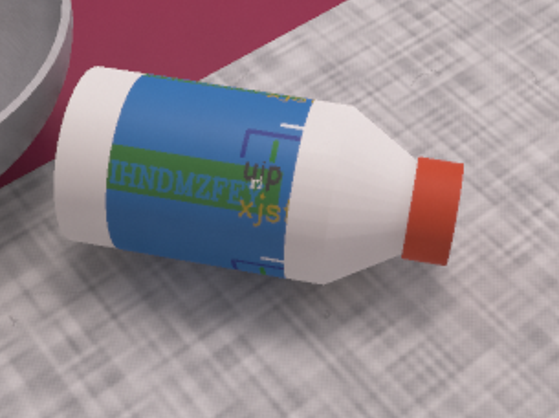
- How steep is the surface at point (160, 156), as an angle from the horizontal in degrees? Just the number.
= 32
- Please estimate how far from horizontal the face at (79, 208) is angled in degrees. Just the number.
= 74
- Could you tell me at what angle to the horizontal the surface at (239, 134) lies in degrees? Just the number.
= 11
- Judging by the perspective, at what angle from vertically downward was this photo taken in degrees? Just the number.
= 37
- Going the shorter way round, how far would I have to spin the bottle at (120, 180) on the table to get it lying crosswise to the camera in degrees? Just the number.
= 12
